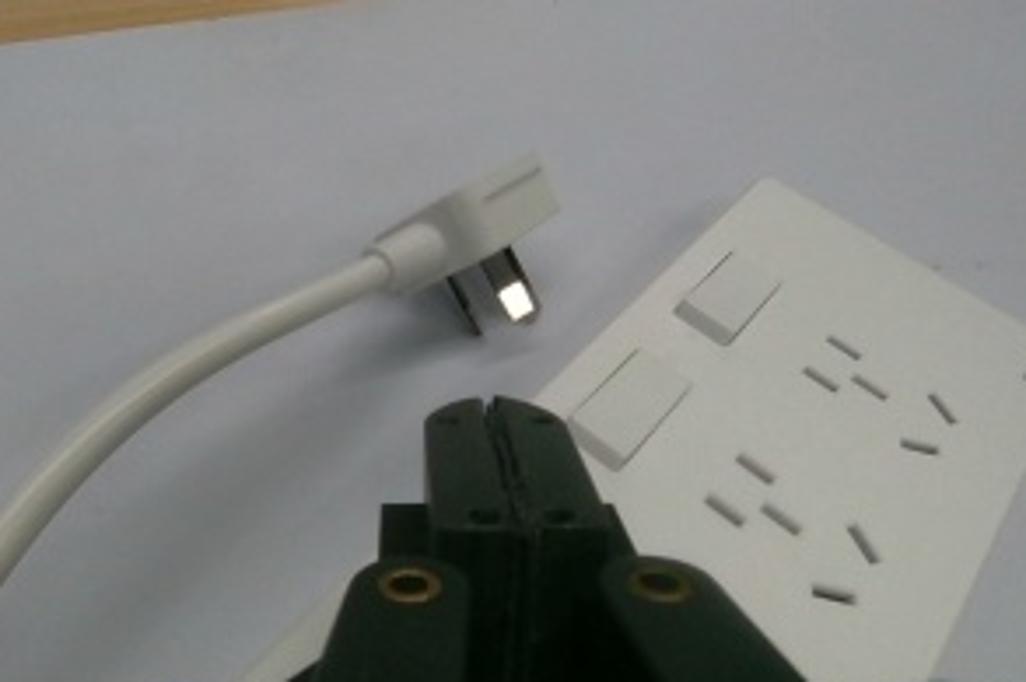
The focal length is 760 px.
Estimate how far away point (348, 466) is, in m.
0.168
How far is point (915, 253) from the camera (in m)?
0.227
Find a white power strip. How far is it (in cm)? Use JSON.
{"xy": [810, 400], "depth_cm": 16.0}
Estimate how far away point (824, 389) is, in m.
0.162
